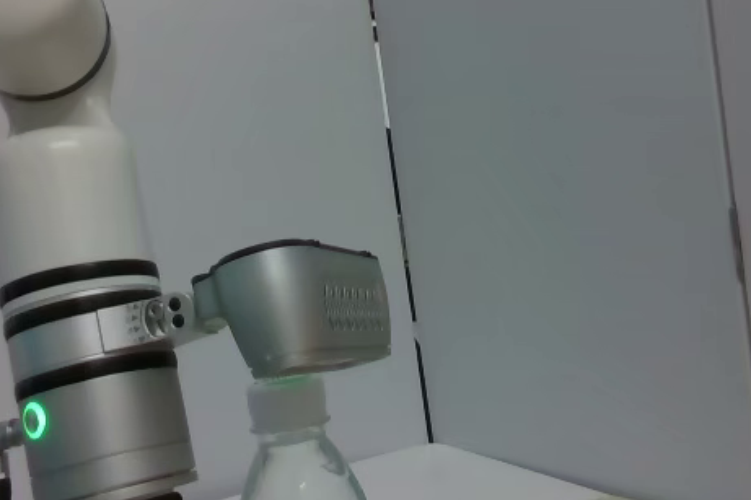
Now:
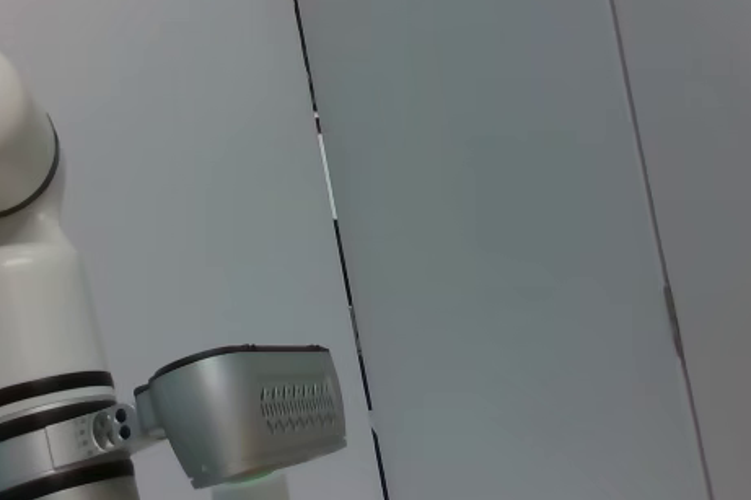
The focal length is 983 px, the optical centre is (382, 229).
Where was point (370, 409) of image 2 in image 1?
[414, 321]
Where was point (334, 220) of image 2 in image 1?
[387, 129]
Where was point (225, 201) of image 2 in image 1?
[276, 102]
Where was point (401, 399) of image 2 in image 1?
[446, 312]
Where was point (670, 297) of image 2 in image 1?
[735, 219]
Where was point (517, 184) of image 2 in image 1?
[579, 95]
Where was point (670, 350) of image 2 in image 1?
[731, 275]
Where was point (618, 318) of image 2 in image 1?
[677, 239]
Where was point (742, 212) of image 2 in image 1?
out of view
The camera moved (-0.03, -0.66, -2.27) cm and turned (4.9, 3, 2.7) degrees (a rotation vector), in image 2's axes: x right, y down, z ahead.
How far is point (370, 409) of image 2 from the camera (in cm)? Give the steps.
Same point in image 1: (414, 321)
Lens distortion: small
Corrected for the turn = (414, 321) rotated by (-4.9, -3, -2.7) degrees = (369, 406)
Shift in y = 406 - 409 = -3 px, too small to triangulate
Estimated depth ≈ 99.3 cm
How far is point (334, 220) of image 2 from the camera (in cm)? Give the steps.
Same point in image 1: (387, 129)
Lens distortion: small
Corrected for the turn = (387, 129) rotated by (-4.9, -3, -2.7) degrees = (333, 214)
Shift in y = 214 - 220 = -6 px, too small to triangulate
Estimated depth ≈ 100.1 cm
